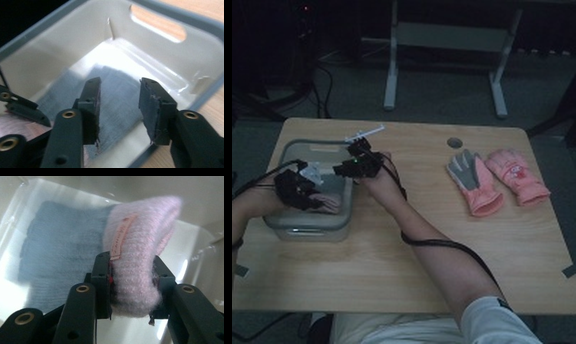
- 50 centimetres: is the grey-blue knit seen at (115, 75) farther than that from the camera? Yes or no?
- No.
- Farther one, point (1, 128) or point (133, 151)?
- Point (133, 151).
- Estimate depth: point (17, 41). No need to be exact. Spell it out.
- Eighteen centimetres.
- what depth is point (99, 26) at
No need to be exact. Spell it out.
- Twenty-four centimetres.
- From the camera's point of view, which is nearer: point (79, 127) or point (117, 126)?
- Point (79, 127).
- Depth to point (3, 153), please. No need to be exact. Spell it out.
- Five centimetres.
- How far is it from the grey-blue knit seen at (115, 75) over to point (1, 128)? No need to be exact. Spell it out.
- Sixteen centimetres.
